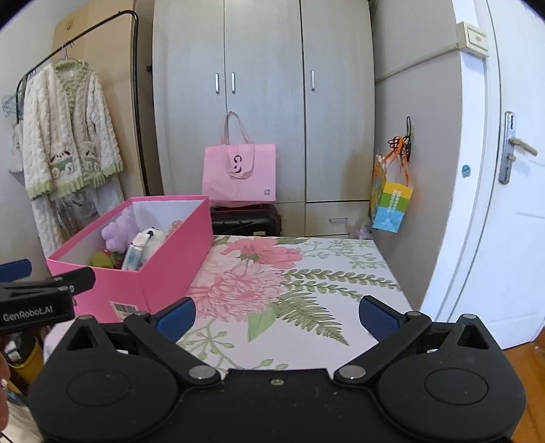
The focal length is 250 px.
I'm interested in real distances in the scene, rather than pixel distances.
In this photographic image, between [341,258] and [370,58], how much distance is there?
3.480 ft

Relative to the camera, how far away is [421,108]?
0.679m

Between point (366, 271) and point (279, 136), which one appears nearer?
point (366, 271)

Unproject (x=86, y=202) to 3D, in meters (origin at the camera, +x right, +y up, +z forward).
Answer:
(-1.135, 0.230, 1.189)

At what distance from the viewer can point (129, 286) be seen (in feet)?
0.863

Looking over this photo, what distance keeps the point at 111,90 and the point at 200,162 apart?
0.708 metres

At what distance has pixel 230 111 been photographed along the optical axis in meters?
1.021

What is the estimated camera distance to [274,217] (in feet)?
3.463

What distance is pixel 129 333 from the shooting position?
0.071 metres

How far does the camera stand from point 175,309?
0.101 meters

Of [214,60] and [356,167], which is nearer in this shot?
[214,60]

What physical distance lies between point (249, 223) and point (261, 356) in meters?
0.776

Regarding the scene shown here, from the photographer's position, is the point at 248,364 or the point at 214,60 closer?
the point at 248,364

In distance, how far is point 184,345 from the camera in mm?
296

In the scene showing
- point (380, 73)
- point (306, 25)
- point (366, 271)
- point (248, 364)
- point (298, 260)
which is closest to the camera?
point (248, 364)

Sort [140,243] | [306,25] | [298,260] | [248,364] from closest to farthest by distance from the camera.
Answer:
1. [248,364]
2. [140,243]
3. [298,260]
4. [306,25]

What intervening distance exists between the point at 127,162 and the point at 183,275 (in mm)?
1140

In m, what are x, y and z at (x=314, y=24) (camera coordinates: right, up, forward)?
(0.173, 0.999, 0.840)

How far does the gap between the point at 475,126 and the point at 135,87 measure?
1.476 metres

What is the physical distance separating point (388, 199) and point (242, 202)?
0.588 metres

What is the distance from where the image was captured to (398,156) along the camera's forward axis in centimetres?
83.4

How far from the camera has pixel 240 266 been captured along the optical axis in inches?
18.54

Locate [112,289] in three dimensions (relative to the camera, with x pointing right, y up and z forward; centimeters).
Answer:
(-20.8, -6.1, 26.8)
